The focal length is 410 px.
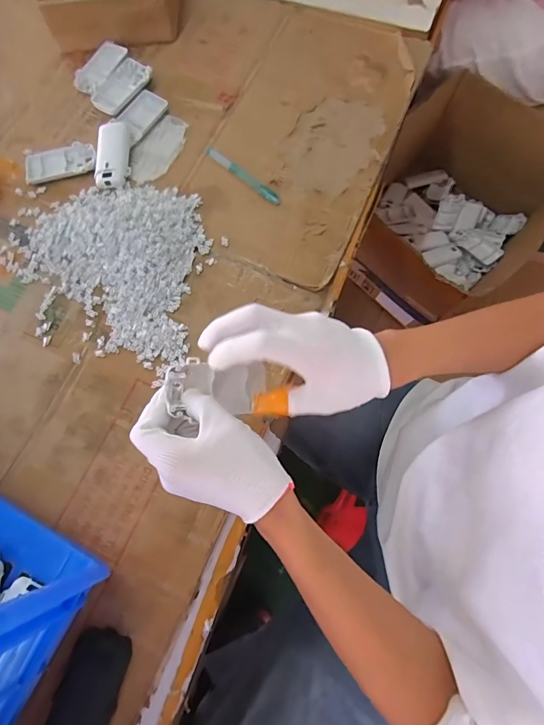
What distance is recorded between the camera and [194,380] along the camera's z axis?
0.35 meters

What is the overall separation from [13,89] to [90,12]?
161 millimetres

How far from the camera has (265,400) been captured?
1.051 ft

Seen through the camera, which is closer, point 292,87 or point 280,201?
point 280,201

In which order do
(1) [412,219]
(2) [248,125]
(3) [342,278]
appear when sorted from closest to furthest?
(3) [342,278], (2) [248,125], (1) [412,219]

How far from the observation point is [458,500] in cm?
37.0

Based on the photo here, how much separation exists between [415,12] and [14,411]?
0.77 m

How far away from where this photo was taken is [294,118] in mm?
563

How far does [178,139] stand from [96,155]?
0.371 ft

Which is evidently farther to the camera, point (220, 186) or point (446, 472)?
point (220, 186)

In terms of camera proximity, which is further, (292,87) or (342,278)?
(292,87)

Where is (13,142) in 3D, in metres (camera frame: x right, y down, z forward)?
(-0.369, -0.314, 0.558)

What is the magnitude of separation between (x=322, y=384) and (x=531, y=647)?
0.20 metres

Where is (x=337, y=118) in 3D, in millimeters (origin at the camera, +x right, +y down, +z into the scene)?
(90, -340, 561)

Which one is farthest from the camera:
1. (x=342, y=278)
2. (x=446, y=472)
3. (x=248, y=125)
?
(x=248, y=125)

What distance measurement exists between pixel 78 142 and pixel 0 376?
13.16 inches

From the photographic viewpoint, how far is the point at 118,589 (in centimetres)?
40.3

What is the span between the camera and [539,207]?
0.79 m

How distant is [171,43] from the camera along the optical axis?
59.4 cm

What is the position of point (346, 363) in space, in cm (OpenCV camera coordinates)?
(5.6, 0.0, 31.8)

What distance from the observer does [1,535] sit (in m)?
0.39

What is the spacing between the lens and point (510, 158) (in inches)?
30.14

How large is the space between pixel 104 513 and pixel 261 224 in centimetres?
38.2
